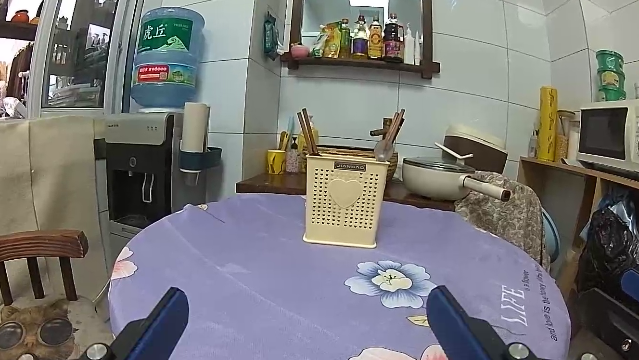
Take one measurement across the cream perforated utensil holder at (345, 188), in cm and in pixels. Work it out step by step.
True span ≈ 13.0 cm
Edge pixels: (306, 196), (381, 204)
Apparent span = √((381 − 306)² + (204 − 196)²) = 75 px
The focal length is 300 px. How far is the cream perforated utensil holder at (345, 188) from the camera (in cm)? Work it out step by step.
Distance from the camera = focal length × true span ÷ apparent span = 300 × 13.0 ÷ 75 = 52.0 cm
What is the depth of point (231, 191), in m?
1.165
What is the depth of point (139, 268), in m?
0.368
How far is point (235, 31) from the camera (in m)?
1.016
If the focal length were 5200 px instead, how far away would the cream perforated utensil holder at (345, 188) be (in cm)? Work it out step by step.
Distance from the camera = focal length × true span ÷ apparent span = 5200 × 13.0 ÷ 75 = 901.3 cm
